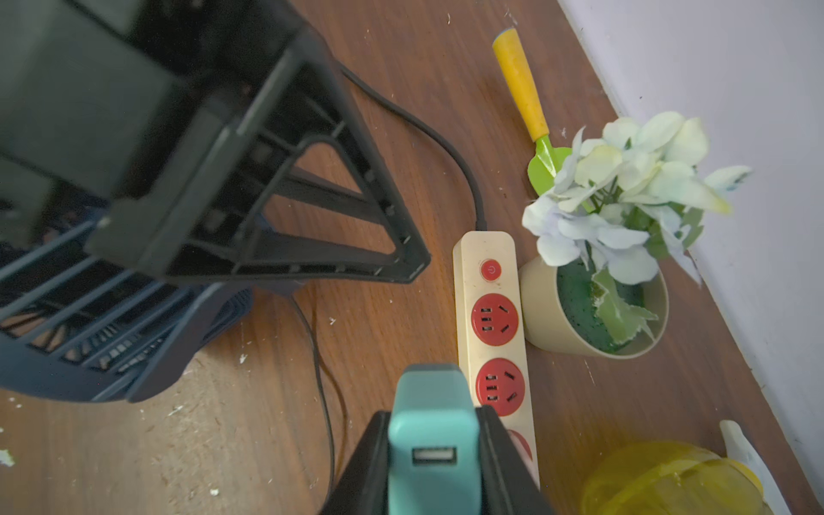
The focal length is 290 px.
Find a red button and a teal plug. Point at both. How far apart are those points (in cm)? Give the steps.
Red button: pixel (490, 267), depth ≈ 23.2 cm
Teal plug: pixel (433, 422), depth ≈ 7.2 cm
Gap in the image plane ≈ 6.2 cm
Depth gap = 23.2 − 7.2 = 16.0 cm
Straight-line distance = √(gap in the image plane² + depth gap²) = √(6.2² + 16.0²) = 17.2 cm
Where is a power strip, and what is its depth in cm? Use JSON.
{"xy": [487, 292], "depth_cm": 22.7}
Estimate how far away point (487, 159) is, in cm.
29.3
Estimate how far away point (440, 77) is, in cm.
31.4
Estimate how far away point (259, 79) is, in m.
0.07
